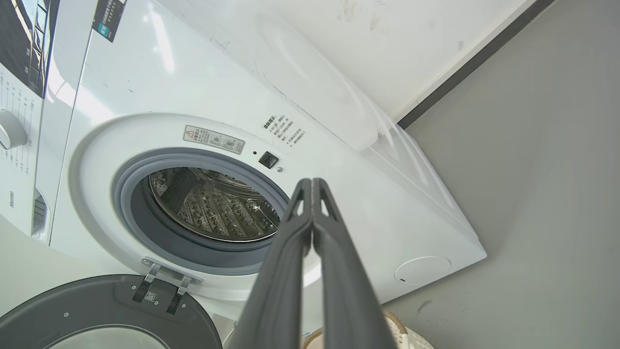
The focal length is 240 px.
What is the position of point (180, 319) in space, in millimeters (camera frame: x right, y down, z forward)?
(-282, 322, 513)

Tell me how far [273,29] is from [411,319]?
27.54 inches

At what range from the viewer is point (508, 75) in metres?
0.67

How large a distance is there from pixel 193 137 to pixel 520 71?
85.2 centimetres

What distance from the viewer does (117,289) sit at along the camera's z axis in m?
0.47

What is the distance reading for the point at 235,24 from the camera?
324 millimetres

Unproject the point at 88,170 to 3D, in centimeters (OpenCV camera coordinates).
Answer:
(-35.5, -0.4, 37.3)

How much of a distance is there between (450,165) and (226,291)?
0.70 m

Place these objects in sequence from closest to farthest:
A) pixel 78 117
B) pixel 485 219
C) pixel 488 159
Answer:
pixel 78 117
pixel 485 219
pixel 488 159

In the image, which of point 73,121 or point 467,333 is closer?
point 73,121

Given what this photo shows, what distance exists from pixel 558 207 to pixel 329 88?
0.49 meters

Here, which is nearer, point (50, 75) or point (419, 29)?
point (50, 75)

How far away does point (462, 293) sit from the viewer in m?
0.48

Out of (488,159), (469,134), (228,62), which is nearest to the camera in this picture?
(228,62)

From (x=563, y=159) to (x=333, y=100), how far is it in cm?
48.4

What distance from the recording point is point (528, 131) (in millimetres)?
547

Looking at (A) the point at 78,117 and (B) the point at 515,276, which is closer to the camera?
(A) the point at 78,117

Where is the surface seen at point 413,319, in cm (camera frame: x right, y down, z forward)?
(23.9, 33.4, 53.4)

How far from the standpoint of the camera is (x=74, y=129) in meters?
0.31

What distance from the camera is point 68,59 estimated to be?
25.7 centimetres

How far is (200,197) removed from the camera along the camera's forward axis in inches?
31.06

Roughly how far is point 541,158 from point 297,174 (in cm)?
53.7

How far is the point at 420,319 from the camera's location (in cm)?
52.2
